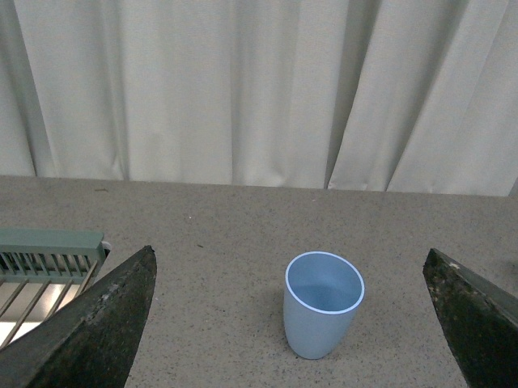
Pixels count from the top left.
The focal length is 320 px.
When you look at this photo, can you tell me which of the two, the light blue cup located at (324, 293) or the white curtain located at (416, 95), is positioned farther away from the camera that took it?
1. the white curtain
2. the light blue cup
1.
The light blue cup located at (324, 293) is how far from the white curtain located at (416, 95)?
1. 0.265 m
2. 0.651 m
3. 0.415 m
3.
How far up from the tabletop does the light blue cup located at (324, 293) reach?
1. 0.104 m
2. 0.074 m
1.
